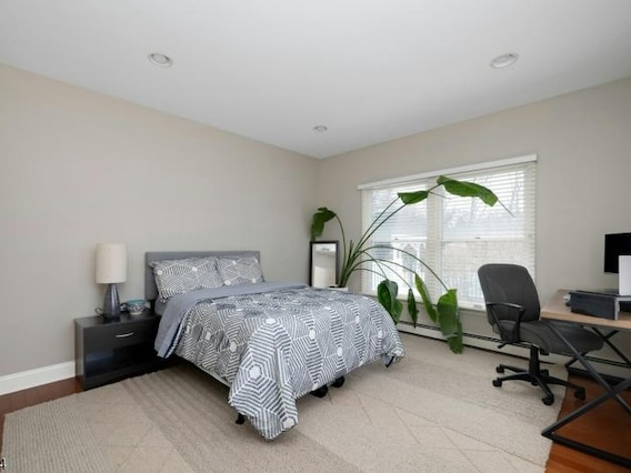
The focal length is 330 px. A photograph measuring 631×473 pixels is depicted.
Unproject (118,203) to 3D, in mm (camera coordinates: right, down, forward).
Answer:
(-1896, -314, 3037)

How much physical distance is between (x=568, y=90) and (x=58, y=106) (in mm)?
4514

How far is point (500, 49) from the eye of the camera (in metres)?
2.39

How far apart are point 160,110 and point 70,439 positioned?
293 cm

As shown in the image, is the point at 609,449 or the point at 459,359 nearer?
the point at 609,449

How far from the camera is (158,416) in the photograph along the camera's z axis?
82.6 inches

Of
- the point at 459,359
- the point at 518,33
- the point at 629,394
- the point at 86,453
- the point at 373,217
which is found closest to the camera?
the point at 86,453

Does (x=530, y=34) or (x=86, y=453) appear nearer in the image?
(x=86, y=453)

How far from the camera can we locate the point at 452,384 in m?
2.72

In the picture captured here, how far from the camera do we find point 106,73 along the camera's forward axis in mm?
2622

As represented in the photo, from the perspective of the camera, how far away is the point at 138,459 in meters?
1.69

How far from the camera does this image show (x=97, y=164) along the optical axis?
115 inches

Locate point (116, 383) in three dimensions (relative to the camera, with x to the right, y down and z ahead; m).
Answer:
(-1.62, 1.19, 2.56)

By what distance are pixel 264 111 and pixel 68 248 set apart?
2254 millimetres

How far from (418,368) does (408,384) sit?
41 cm

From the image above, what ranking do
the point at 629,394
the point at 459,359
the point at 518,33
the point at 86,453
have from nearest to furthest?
the point at 86,453 < the point at 518,33 < the point at 629,394 < the point at 459,359

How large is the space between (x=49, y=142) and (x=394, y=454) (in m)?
3.45

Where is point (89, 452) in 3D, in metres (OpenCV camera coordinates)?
(-1.24, 1.18, 1.73)

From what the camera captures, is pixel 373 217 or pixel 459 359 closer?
pixel 459 359

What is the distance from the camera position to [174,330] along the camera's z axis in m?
2.57

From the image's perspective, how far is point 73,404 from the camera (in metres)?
2.23

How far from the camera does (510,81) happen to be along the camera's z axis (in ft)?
9.38

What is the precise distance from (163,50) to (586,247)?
12.7 ft
